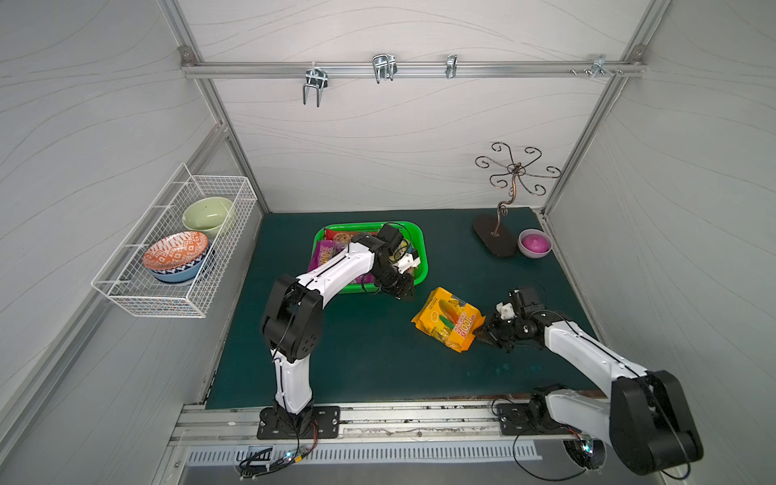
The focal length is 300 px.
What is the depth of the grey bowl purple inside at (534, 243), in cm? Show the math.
Actual size ≈ 12.4 cm
Edges: (517, 243), (552, 243)
Size in the image = 552 − 517 = 35 px
Depth = focal length × actual size ÷ size in the image = 300 × 12.4 ÷ 35 = 106.3 cm
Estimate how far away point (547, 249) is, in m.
1.046
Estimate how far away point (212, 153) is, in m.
0.867
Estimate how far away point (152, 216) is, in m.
0.669
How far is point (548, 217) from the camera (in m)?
1.283
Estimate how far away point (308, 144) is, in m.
1.038
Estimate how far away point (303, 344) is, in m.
0.495
